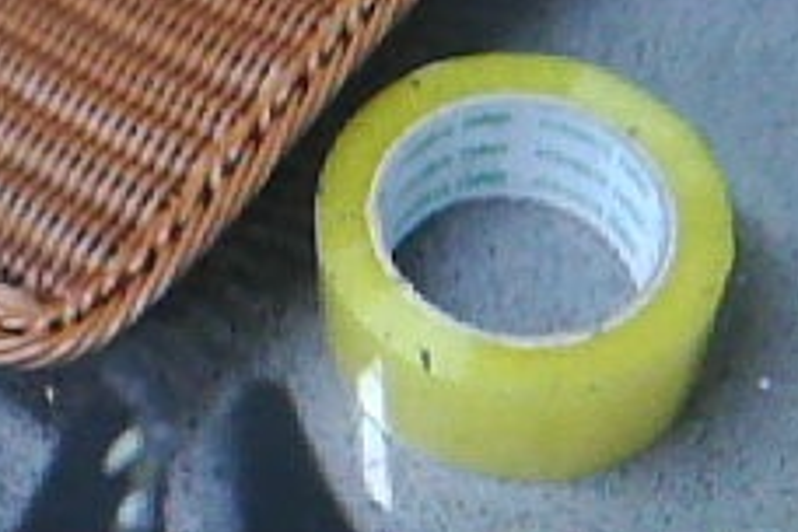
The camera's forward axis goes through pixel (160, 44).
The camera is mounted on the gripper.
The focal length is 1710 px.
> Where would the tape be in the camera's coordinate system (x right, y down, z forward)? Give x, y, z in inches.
(4.4, 1.0, 19.7)
